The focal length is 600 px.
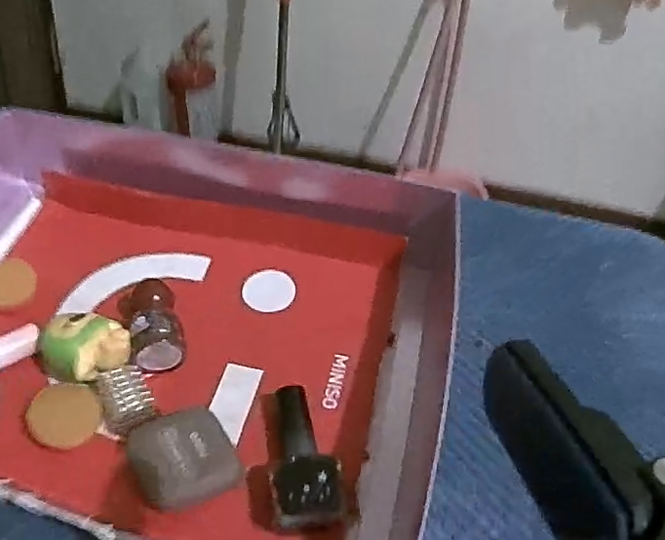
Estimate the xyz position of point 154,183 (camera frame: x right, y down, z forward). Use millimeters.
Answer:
(-118, -56, 383)

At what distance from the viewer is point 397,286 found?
1.218 feet

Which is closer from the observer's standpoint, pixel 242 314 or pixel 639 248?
pixel 242 314

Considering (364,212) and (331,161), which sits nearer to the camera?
(364,212)

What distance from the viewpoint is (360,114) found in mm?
1480

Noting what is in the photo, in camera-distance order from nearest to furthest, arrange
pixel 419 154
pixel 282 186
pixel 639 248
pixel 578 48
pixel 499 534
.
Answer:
pixel 499 534 → pixel 282 186 → pixel 639 248 → pixel 578 48 → pixel 419 154

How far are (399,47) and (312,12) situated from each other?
0.221 meters

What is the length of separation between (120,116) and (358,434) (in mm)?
1546

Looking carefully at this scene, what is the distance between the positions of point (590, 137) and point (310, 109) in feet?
2.406

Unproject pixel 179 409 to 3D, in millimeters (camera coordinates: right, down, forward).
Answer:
(-79, 76, 307)

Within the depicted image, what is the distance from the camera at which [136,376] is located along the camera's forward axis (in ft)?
0.958

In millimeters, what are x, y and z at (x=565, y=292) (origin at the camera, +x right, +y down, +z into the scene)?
(163, 20, 399)

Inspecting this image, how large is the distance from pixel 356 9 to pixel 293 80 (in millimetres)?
256

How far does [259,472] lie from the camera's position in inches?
11.33

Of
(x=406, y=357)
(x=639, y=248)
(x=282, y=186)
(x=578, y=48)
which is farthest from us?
(x=578, y=48)

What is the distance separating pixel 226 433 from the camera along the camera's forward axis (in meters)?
0.285

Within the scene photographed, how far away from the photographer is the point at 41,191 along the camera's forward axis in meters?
0.404

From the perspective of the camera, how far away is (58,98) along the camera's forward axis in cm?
156.1

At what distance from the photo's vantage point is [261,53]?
140.7 centimetres

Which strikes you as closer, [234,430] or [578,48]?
[234,430]

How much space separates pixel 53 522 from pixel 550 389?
250mm

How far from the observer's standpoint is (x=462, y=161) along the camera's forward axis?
4.996ft

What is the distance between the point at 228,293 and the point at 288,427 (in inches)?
4.24
